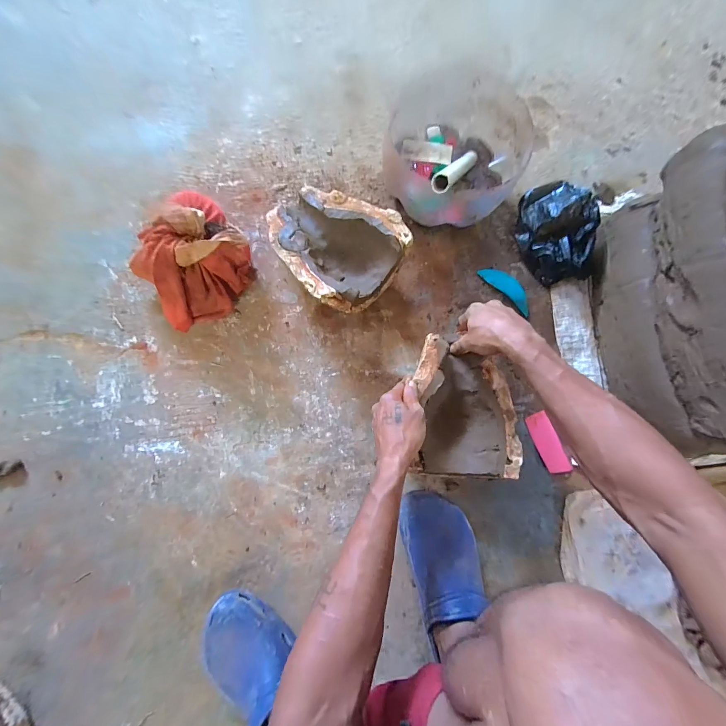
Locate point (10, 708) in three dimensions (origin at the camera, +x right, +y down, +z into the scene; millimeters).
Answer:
(-490, 481, 442)

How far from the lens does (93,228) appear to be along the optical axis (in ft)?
1.928

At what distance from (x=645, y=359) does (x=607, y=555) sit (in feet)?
1.068

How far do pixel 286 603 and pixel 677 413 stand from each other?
0.643m

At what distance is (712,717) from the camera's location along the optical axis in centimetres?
12.1

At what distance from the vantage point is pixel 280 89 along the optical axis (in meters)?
0.652

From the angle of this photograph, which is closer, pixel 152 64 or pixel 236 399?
pixel 236 399

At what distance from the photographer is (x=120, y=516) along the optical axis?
1.684ft

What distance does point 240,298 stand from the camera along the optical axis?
58.0 centimetres

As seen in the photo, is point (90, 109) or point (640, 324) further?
point (90, 109)

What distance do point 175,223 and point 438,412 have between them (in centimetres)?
48.6

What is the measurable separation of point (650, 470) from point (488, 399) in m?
0.223

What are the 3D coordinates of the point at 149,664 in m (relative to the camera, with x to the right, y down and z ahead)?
(-0.323, 0.456, 0.480)

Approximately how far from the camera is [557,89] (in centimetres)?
67.7

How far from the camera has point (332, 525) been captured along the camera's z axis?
52.2cm

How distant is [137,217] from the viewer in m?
0.594

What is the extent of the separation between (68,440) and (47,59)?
0.758m

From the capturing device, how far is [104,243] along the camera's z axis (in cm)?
58.3

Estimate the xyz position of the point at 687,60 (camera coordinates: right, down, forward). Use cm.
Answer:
(73.4, -68.3, 71.8)

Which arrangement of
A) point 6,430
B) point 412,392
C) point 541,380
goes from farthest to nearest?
point 6,430 > point 412,392 > point 541,380

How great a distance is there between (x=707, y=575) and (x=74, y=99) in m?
1.127

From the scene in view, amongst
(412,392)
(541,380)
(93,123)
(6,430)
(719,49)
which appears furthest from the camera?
(719,49)

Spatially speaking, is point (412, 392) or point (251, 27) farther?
point (251, 27)
